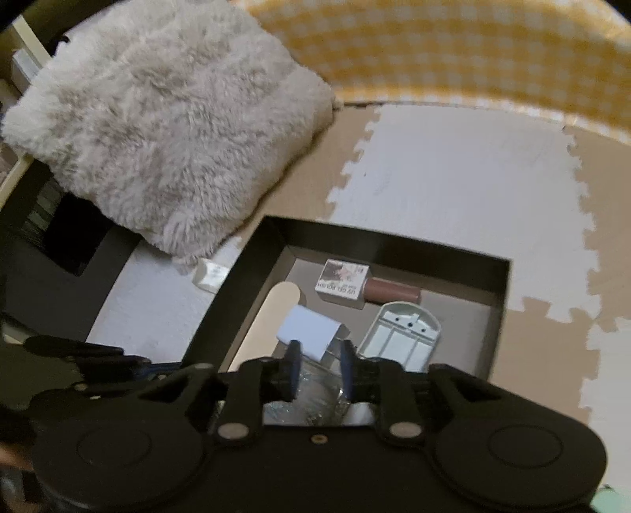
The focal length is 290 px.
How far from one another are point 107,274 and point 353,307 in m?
0.414

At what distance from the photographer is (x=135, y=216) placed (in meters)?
0.278

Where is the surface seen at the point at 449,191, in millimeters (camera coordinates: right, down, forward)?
(132, -85, 277)

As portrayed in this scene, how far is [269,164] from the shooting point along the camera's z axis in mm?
332

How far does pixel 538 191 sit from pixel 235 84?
1.163 feet

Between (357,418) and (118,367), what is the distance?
0.549ft

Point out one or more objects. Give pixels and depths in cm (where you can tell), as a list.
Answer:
- clear case (316, 395)
- box (394, 245): 19.9 cm
- charger (310, 330): 22.6 cm

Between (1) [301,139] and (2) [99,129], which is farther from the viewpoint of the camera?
(1) [301,139]

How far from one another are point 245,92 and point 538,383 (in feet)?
1.320

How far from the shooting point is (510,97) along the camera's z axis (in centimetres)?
29.3

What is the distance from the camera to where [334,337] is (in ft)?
0.711

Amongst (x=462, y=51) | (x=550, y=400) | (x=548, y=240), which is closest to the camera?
(x=550, y=400)

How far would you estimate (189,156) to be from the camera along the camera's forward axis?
0.902 feet

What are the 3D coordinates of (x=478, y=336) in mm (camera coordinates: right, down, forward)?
(119, 48, 197)

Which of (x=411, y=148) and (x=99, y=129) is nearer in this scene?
(x=99, y=129)

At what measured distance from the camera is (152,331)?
322mm

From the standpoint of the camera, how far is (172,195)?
289 millimetres

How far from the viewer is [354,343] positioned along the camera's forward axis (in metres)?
0.232
